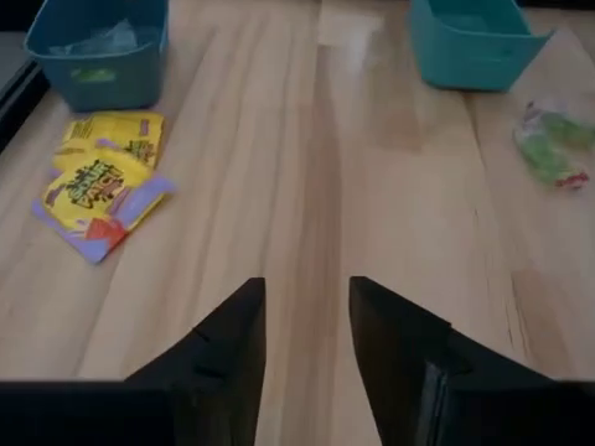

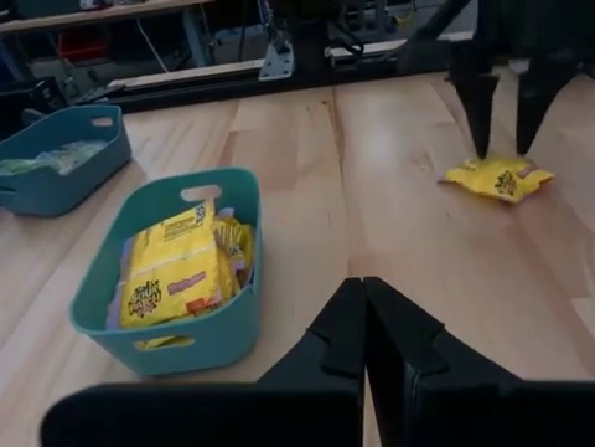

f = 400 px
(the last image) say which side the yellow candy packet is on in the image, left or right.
right
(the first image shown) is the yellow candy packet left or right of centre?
left
